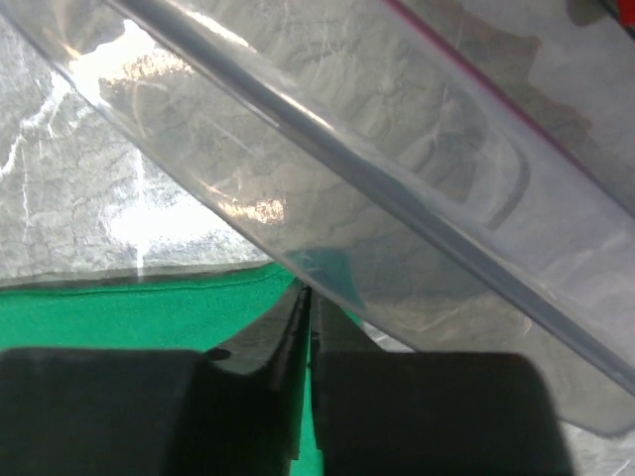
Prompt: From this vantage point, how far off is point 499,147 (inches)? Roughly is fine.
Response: 5 in, roughly.

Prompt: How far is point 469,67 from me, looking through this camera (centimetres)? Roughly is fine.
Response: Roughly 12 cm from the viewpoint.

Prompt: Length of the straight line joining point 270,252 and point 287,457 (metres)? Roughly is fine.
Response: Just about 0.08 m.

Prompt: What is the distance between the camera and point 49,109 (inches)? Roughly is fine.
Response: The camera is 5 in from point 49,109.

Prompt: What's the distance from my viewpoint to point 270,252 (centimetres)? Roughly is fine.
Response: Maybe 15 cm.

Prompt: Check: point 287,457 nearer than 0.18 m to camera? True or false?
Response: True.

